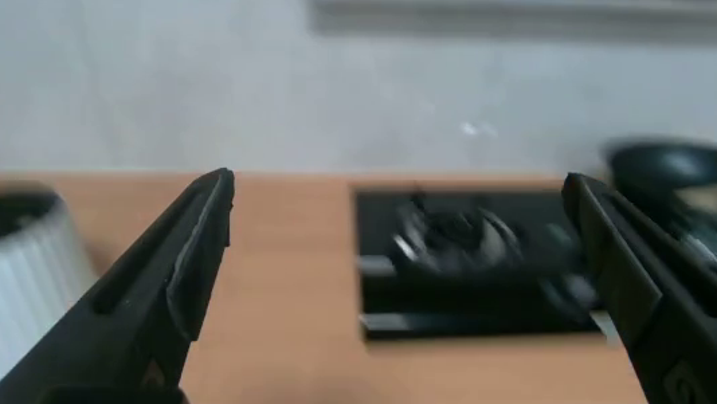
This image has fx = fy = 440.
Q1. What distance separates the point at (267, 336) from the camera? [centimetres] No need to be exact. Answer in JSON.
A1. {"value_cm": 53}

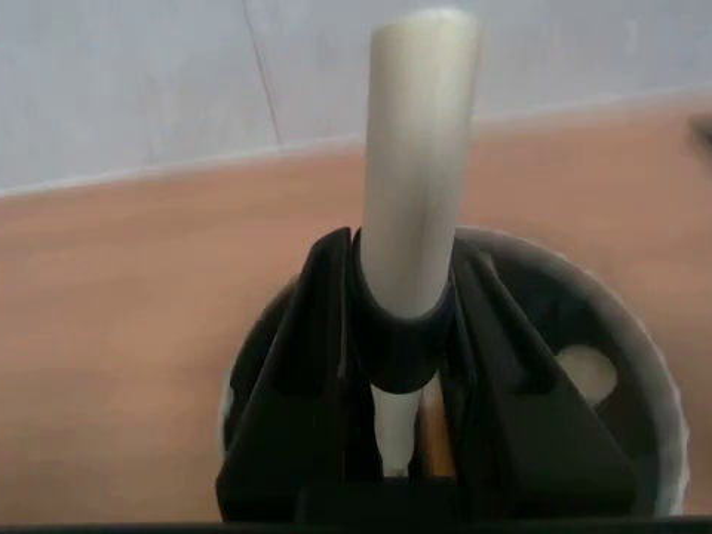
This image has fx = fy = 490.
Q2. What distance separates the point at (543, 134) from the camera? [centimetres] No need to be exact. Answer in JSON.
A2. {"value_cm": 62}

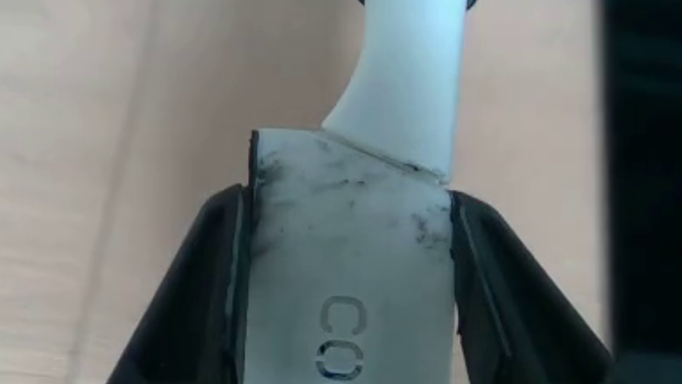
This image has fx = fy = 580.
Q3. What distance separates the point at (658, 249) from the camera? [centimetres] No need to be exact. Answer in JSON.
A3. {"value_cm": 23}

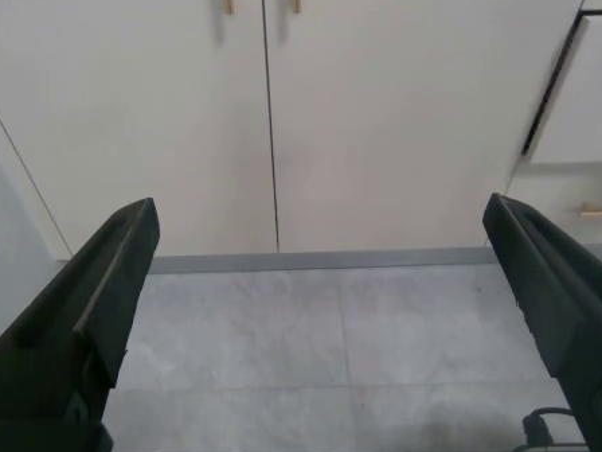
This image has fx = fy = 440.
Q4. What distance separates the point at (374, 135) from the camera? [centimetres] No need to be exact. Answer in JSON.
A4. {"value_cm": 68}

